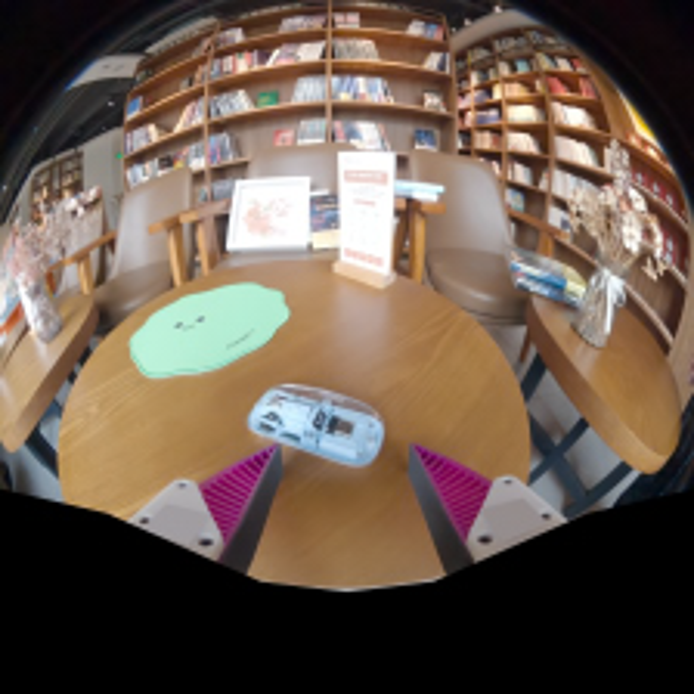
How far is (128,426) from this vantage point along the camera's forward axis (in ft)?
0.672

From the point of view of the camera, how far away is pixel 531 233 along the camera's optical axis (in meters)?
2.115

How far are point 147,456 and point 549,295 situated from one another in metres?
0.696

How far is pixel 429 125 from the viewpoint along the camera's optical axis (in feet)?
4.915

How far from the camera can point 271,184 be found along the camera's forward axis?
2.786ft

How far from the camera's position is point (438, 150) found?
1630mm

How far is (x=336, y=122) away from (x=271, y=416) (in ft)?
6.308

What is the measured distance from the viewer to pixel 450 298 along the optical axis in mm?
722

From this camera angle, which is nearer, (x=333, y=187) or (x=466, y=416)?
(x=466, y=416)

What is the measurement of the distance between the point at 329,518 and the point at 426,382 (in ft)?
0.543

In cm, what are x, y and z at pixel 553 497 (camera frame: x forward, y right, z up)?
(56.8, 67.1, -49.4)

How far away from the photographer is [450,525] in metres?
0.077

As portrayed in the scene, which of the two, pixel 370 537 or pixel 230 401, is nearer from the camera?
pixel 370 537

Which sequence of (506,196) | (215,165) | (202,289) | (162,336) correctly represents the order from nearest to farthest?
(162,336) → (202,289) → (215,165) → (506,196)

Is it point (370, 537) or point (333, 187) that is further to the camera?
point (333, 187)

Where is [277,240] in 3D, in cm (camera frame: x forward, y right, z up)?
(88.2, -24.6, 37.2)

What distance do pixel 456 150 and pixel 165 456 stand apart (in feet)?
6.953

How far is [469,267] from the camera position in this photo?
31.64 inches

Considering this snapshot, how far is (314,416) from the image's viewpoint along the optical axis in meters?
0.213

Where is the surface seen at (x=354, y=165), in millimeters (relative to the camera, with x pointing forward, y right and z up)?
(354, 11, 280)

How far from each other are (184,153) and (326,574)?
94.77 inches

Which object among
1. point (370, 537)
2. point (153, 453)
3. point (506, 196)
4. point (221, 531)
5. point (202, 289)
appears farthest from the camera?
point (506, 196)

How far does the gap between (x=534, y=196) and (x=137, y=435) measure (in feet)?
10.346
